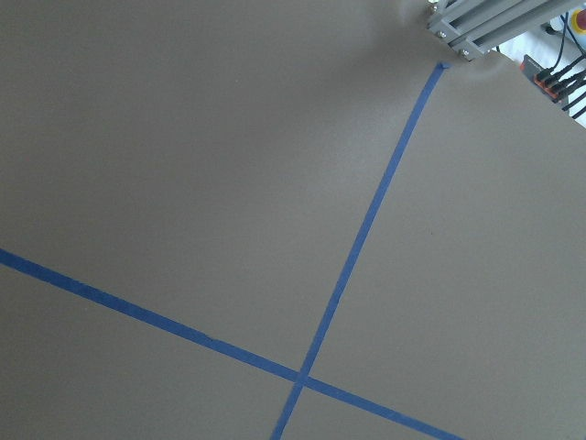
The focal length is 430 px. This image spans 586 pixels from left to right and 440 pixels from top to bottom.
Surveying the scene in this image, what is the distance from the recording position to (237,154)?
0.380 m

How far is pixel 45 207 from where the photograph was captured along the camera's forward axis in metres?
0.330

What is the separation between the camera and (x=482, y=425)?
470 millimetres

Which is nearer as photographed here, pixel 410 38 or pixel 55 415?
pixel 55 415

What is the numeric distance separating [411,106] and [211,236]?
24.3cm

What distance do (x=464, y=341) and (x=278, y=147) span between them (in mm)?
289

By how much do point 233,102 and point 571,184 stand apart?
0.418 meters

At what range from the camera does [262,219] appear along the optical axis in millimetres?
387

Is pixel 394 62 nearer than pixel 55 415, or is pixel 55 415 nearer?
pixel 55 415

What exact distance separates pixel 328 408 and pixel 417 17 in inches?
15.81

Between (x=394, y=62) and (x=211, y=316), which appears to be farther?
(x=394, y=62)

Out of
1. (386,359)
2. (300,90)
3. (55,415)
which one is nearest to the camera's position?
(55,415)

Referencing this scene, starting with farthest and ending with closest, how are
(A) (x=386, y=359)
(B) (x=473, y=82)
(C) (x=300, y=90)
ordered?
(B) (x=473, y=82)
(A) (x=386, y=359)
(C) (x=300, y=90)

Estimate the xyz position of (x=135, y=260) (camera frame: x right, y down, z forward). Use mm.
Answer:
(-130, 32, 352)

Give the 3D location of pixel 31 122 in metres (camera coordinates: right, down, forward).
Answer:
(-0.202, -0.077, 0.327)

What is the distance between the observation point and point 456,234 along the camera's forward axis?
0.458 metres

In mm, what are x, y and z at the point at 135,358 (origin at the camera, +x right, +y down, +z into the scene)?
(-130, 113, 352)

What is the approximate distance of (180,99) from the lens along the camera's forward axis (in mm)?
363

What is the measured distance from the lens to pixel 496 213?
1.561 ft

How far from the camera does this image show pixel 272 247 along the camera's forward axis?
0.390 meters

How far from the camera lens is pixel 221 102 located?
0.375 meters

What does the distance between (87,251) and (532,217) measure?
0.468 m

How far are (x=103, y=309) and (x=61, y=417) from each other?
8.9 cm
